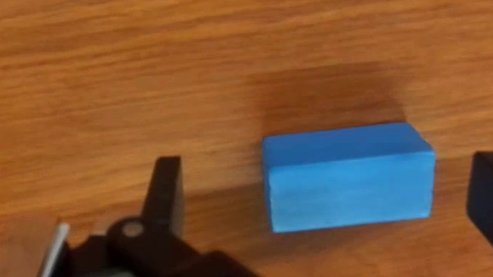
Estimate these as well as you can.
breadth of the blue block at (349, 176) (centimeters):
4
approx. length of the blue block at (349, 176) (centimeters):
6
